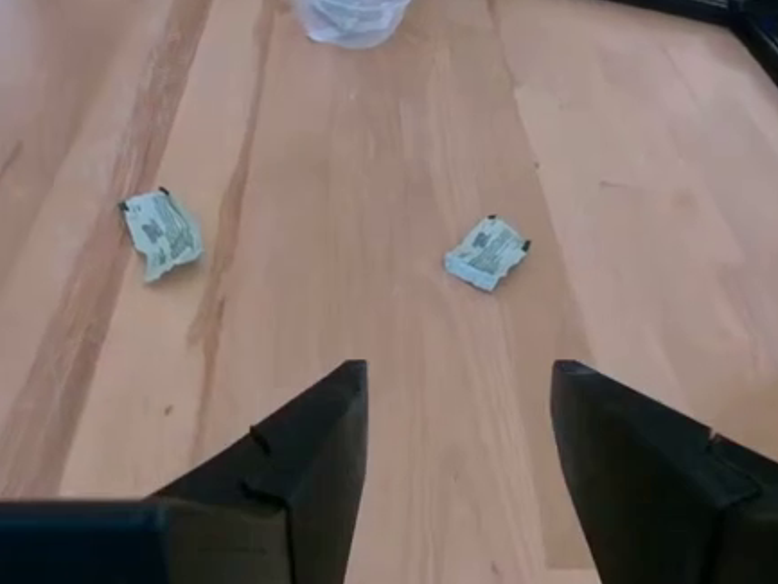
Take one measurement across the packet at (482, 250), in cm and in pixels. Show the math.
Real span ~ 3.4 cm
Endpoints: (467, 235), (508, 276)
Apparent span = sqrt((508 - 467)**2 + (276 - 235)**2) = 58 px
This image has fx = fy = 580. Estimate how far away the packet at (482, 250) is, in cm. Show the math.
Depth = focal length * real span / apparent span = 580 * 3.4 / 58 = 34.0 cm
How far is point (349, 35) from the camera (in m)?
0.432
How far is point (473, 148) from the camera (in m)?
0.394
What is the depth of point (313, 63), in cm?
41.4
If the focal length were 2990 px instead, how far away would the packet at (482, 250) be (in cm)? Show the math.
Depth = focal length * real span / apparent span = 2990 * 3.4 / 58 = 175.3 cm
